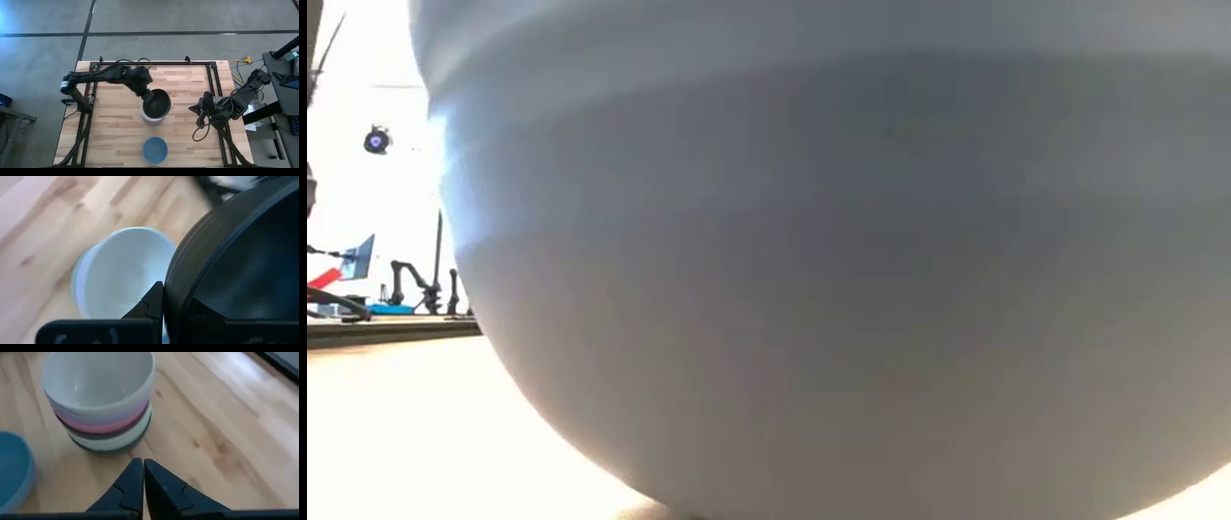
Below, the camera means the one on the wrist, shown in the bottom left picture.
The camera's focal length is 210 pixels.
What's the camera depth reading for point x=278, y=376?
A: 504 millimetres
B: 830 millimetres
A
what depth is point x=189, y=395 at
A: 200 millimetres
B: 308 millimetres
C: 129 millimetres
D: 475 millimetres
D
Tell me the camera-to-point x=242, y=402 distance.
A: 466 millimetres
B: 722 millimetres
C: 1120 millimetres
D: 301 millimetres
A
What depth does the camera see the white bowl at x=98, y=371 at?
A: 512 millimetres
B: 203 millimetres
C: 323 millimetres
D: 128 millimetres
C
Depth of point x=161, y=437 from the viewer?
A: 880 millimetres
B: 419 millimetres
B
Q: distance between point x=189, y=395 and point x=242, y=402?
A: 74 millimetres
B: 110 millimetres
B
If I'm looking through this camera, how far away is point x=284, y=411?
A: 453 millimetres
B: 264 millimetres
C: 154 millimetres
A
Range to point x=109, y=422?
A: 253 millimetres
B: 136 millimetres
A
